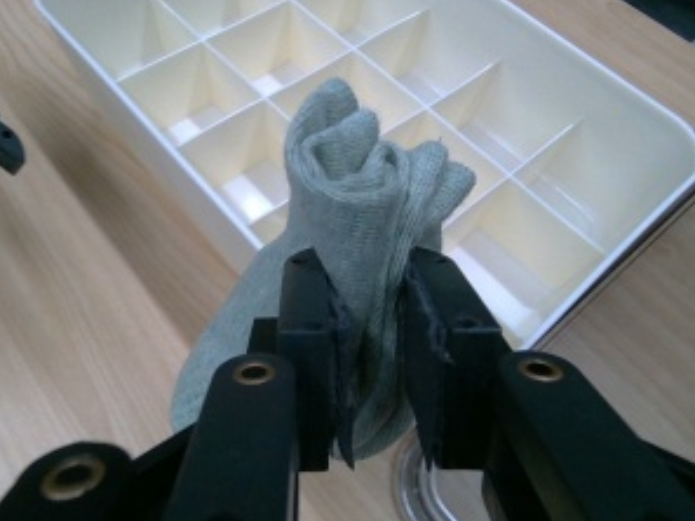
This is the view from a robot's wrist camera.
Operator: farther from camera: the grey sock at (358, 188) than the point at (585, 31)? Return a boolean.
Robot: false
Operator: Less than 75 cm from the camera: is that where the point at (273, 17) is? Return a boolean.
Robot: true
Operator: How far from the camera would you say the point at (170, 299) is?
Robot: 25.9 cm
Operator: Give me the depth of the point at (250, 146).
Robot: 28.3 cm
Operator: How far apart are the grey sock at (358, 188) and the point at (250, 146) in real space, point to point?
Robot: 20.8 cm
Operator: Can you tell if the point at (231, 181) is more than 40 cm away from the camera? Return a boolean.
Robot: false
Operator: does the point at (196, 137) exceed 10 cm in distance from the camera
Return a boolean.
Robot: true
